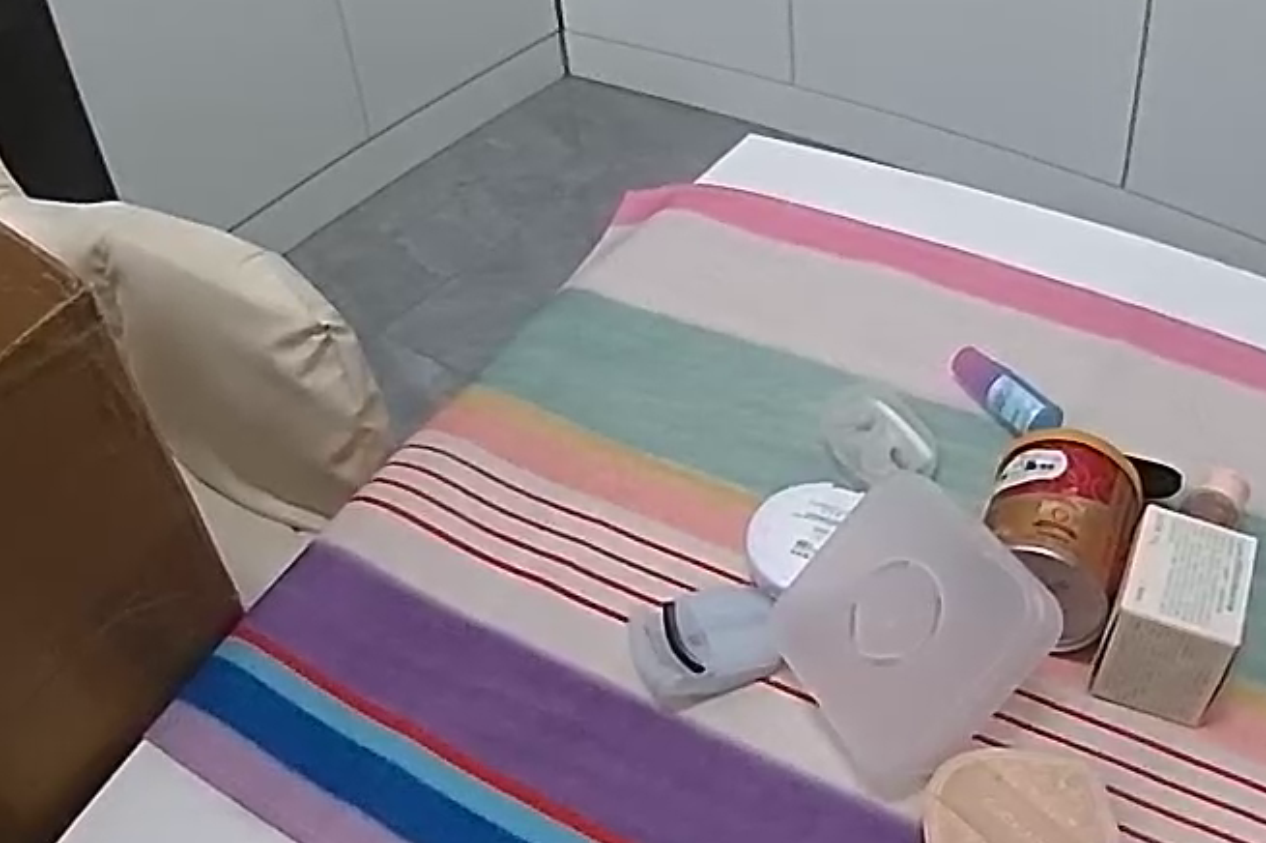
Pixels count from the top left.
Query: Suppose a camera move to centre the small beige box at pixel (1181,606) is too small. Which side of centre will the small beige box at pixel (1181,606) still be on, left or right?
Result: right
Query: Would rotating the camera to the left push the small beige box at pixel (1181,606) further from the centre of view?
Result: yes
